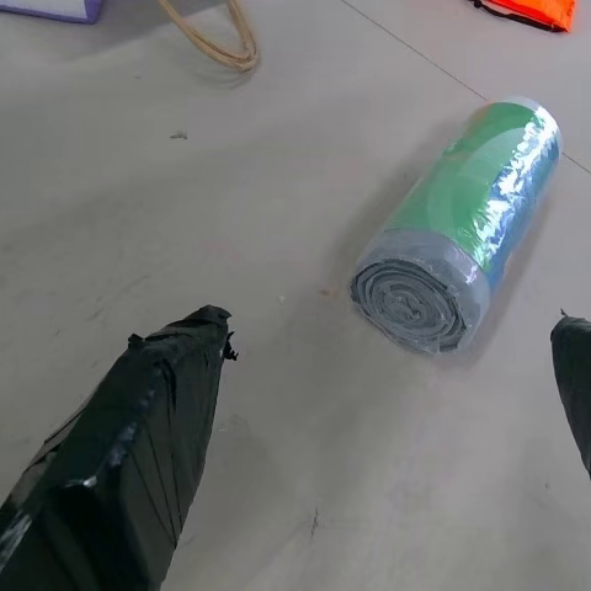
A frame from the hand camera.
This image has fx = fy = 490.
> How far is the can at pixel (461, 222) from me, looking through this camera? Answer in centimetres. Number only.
19.0
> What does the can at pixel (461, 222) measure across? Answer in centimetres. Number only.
5.1
